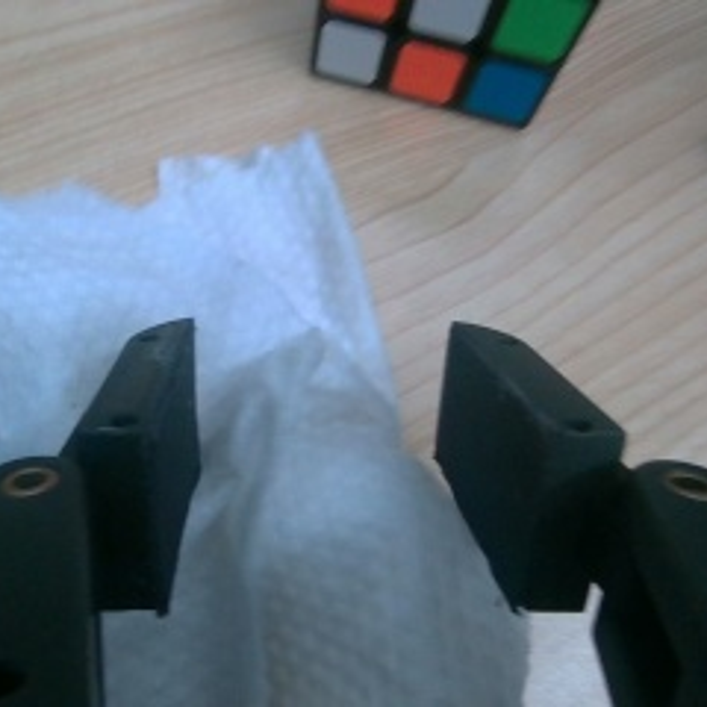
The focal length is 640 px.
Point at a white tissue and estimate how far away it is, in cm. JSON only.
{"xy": [337, 608], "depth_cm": 8.5}
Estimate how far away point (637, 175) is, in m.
0.15
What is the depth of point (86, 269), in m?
0.11
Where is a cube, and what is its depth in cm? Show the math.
Location: (463, 54)
Edge pixels: (313, 63), (561, 63)
Span in pixels = 561 − 313 = 248 px
Actual span ≈ 5.5 cm
Depth = focal length × actual span ÷ span in pixels = 640 × 5.5 ÷ 248 = 14.2 cm
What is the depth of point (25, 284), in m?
0.11
